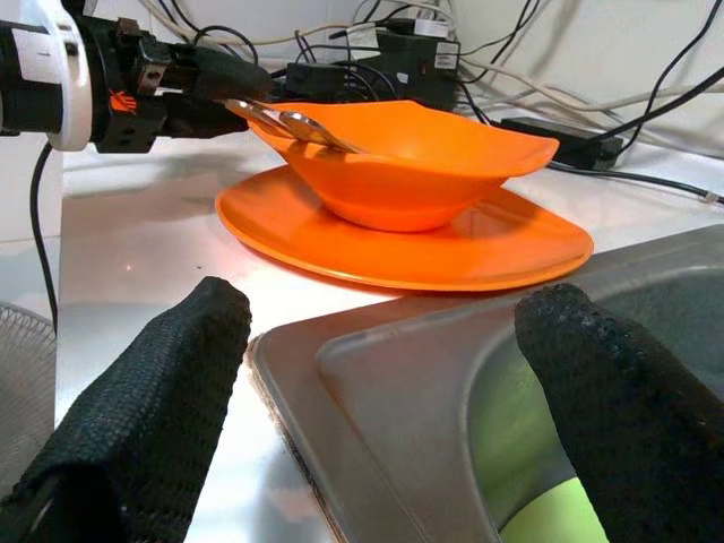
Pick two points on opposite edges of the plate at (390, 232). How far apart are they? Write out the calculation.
Physical span ≈ 21.9 cm
Endpoints: (218, 214), (591, 253)
Span in the image = √((591 − 218)² + (253 − 214)²) = 375 px
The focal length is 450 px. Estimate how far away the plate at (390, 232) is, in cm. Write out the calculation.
Depth = focal length × physical span / span in the image = 450 × 21.9 / 375 = 26.3 cm
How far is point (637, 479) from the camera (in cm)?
6.6
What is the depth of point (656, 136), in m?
0.490
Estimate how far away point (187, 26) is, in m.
0.677
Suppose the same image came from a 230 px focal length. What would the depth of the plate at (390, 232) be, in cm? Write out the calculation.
Depth = focal length × physical span / span in the image = 230 × 21.9 / 375 = 13.4 cm
